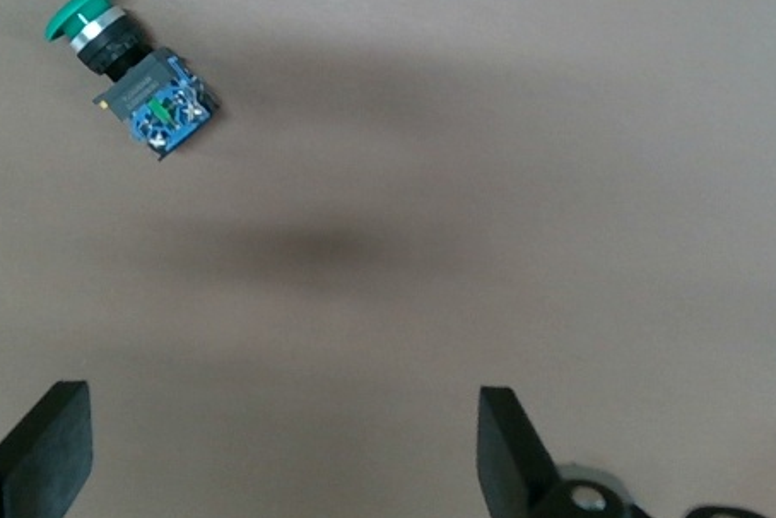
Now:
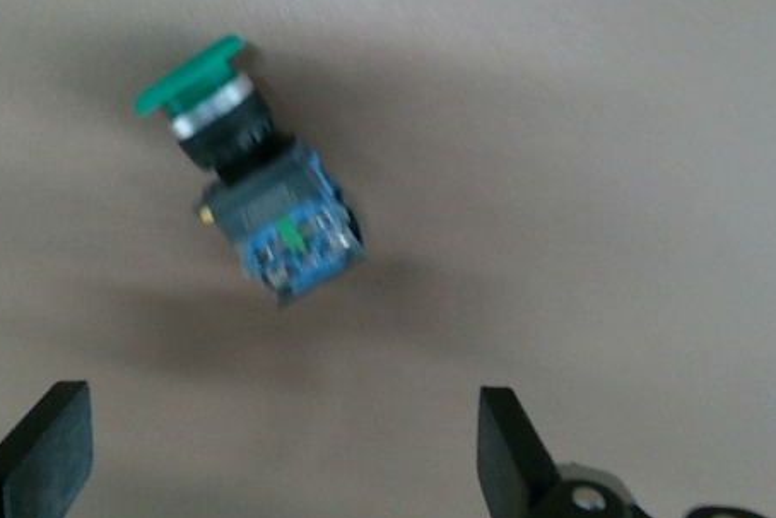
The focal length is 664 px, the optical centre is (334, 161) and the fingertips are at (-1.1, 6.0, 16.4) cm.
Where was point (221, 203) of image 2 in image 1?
[109, 94]
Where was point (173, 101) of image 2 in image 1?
[68, 26]
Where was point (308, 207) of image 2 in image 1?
[167, 89]
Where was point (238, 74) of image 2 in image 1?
[113, 6]
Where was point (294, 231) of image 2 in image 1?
[162, 107]
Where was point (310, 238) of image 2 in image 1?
[173, 111]
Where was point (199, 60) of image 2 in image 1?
out of view
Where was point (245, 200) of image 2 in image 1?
[124, 90]
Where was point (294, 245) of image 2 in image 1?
[164, 117]
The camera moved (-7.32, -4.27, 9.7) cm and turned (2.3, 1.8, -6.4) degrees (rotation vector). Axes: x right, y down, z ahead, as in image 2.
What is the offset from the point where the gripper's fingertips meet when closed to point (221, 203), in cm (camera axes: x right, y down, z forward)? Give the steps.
In image 1: (109, 94)
Lens distortion: small
Without the rotation = (109, 94) rotated by (-2.3, -1.8, 6.4) degrees = (94, 94)
Disparity in x = 94 − 221 = -127 px
Pixels from centre = 94 − 334 = -240 px
Depth = (focal length × move right − pixels from centre × move ahead) / disparity = (664 × (-7.32) − (-240) × 9.7) / (-127) = (-4860.48 − (-2328)) / (-127) = -2532.48 / (-127) = 19.9 cm
Right of the camera = (x − centre x) × depth / focal length = (221 − 334) × 19.9 / 664 = -3.4 cm
Down from the camera = (y − centre y) × depth / focal length = (203 − 161) × 19.9 / 664 = 1.3 cm
From the fingertips = (right, down, depth) − fingertips = (-3.4, 1.3, 19.9) − (-1.1, 6.0, 16.4) = (-2.3, -4.7, 3.5) cm
Between the fingers? no
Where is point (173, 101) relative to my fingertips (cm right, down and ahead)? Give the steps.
In image 1: (68, 26)
Lens distortion: small
Without the rotation = (68, 26) rotated by (-2.3, -1.8, 6.4) degrees = (61, 22)
Disparity in x = 61 − 173 = -112 px
Pixels from centre = 61 − 334 = -273 px
Depth = (focal length × move right − pixels from centre × move ahead) / disparity = (664 × (-7.32) − (-273) × 9.7) / (-112) = (-4860.48 − (-2648.1)) / (-112) = -2212.38 / (-112) = 19.8 cm
Right of the camera = (x − centre x) × depth / focal length = (173 − 334) × 19.8 / 664 = -4.8 cm
Down from the camera = (y − centre y) × depth / focal length = (101 − 161) × 19.8 / 664 = -1.8 cm
From the fingertips = (right, down, depth) − fingertips = (-4.8, -1.8, 19.8) − (-1.1, 6.0, 16.4) = (-3.7, -7.8, 3.4) cm
Between the fingers? no
